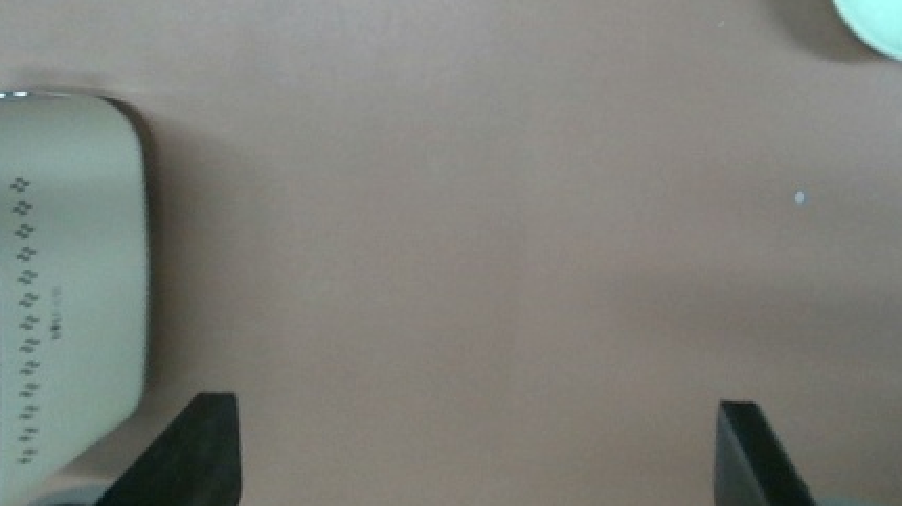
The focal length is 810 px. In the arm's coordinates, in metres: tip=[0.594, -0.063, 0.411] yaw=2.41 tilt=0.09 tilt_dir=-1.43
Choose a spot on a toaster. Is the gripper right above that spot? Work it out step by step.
Toaster: at (1, 201)
Going straight down, the gripper lands at: (555, 206)
Offset right in the picture ≈ -0.295 m
Offset up in the picture ≈ 0.023 m
Picture right, in the arm's axes = (cos(yaw), sin(yaw)) = (cos(2.41), sin(2.41)) = (-0.744, 0.668)
Picture up, in the arm's axes = (-sin(yaw), cos(yaw)) = (-0.668, -0.744)
Move = offset right × picture right + offset up × picture up = -0.295 × (-0.744, 0.668) + 0.023 × (-0.668, -0.744) = (0.204, -0.214) m
Goal = tip + move = (0.594, -0.063) + (0.204, -0.214) = (0.798, -0.277) m
Distance to move = √(0.204² + (-0.214)²) = 0.296 m
Lined up (within 0.02 m)? 0.296 ≥ 0.02, so no
